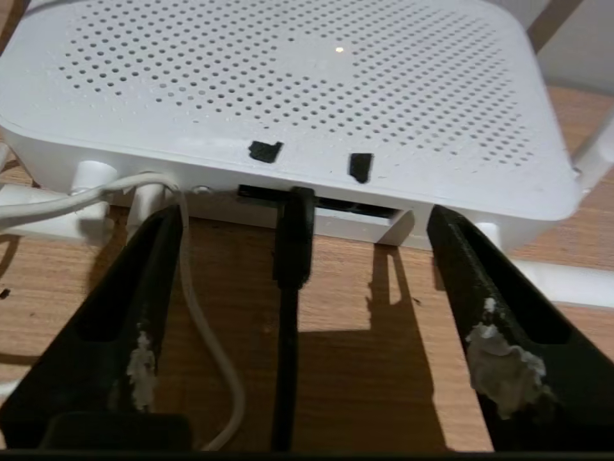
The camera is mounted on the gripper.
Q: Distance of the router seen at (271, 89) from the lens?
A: 14 cm
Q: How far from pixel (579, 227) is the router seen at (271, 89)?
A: 16 cm
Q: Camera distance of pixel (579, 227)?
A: 20 cm
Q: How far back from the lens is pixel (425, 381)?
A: 15 cm
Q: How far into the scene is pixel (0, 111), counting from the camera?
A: 12 cm
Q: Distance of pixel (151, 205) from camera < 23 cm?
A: yes
